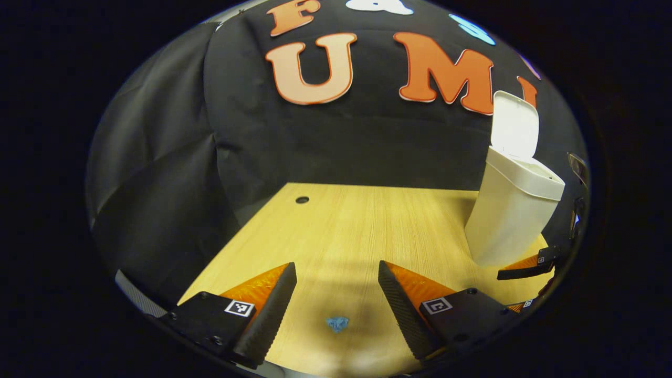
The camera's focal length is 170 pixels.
the spot at pixel x=377, y=244 camera depth (centimeters) = 37.9
est. distance the spot at pixel x=442, y=93 to the spot at pixel x=377, y=244 (centimeters) = 58.5
camera range to the spot at pixel x=460, y=118 (centimeters) = 42.4
estimated depth of the spot at pixel x=245, y=254 (centimeters) = 34.7
distance between the spot at pixel x=245, y=254 and the spot at pixel x=390, y=137 (centimeters) = 61.2
the spot at pixel x=390, y=137 to the spot at pixel x=400, y=280 depth separation (centimeters) = 44.4
the spot at pixel x=441, y=240 ↔ the spot at pixel x=400, y=280 distance (centimeters) = 33.2
the spot at pixel x=441, y=240 camera distance (centimeters) = 34.8
